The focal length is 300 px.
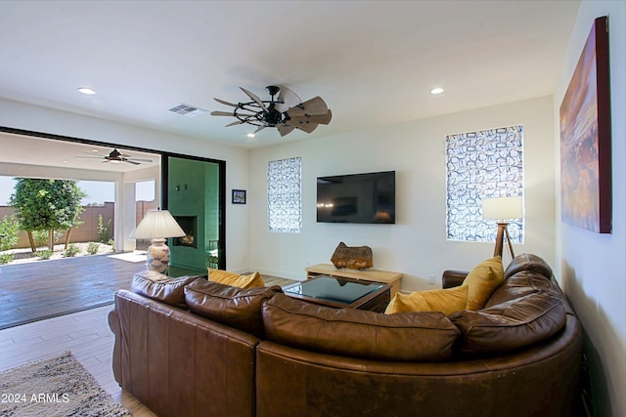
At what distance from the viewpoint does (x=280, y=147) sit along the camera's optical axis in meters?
5.67

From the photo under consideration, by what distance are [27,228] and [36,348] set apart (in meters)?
6.81

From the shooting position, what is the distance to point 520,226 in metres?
3.51

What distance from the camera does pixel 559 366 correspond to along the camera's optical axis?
3.38ft

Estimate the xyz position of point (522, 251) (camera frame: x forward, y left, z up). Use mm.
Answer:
(3490, -2476, -508)

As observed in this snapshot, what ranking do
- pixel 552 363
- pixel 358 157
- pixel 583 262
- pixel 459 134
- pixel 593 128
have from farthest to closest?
pixel 358 157, pixel 459 134, pixel 583 262, pixel 593 128, pixel 552 363

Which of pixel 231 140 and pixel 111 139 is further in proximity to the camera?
pixel 231 140

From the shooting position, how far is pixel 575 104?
1802 millimetres

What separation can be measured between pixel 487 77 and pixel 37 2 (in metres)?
3.54

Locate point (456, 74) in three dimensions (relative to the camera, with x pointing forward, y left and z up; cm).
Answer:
(281, -136, 127)

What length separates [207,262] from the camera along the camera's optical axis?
5.78m

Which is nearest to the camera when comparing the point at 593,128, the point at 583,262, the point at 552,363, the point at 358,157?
the point at 552,363

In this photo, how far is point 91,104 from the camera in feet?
11.4

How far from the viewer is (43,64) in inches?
100

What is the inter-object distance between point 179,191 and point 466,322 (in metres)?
5.73

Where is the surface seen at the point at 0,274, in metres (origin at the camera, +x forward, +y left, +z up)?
(5.52, 5.83, -1.24)

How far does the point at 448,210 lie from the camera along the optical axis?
12.9 ft

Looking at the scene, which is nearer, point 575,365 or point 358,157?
point 575,365

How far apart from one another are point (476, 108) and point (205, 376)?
13.2ft

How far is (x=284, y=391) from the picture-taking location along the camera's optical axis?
1.12m

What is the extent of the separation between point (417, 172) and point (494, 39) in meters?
2.08

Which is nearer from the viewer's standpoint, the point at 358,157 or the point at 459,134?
the point at 459,134

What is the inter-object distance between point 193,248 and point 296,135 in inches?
124
